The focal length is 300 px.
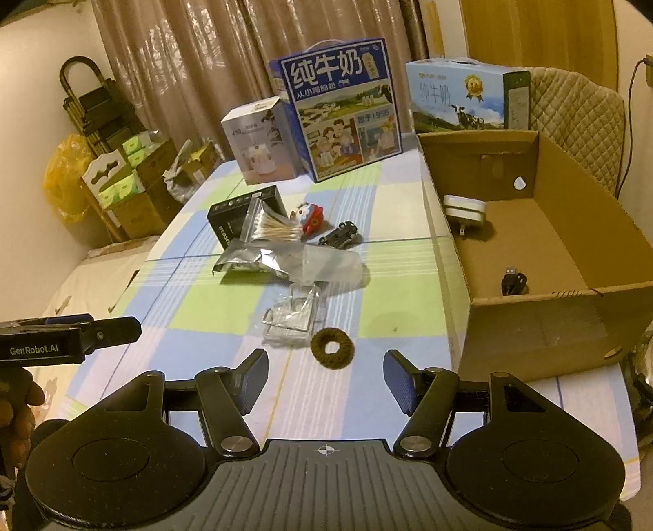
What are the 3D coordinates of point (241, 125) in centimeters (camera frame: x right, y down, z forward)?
(-18.5, -34.5, 59.1)

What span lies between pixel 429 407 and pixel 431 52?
5.069 ft

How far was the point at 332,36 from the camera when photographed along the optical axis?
1190mm

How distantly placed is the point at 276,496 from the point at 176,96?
6.800ft

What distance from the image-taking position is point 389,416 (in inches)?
10.54

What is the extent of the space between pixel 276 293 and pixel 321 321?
0.295 ft

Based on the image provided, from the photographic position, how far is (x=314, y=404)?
29.5 centimetres

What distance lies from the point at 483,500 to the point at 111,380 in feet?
1.663

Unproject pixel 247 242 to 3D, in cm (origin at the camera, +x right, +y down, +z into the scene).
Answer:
(-12.1, -6.2, 46.2)

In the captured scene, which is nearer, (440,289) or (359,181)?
(440,289)

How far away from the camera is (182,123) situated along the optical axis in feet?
5.276

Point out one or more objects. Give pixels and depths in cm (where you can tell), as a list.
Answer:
- brown hair tie (332, 348)
- clear packet (292, 317)
- white charger (465, 210): 38.0 cm
- black cable (514, 282)
- black toy car (340, 237): 45.5 cm
- padded chair (579, 119)

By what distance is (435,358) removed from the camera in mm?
298

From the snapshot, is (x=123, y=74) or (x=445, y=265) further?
(x=123, y=74)

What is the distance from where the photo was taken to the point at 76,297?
3.807 ft

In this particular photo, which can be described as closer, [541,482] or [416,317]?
[541,482]

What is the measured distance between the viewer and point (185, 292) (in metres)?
0.483

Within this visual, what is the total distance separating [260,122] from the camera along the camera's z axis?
1.901ft
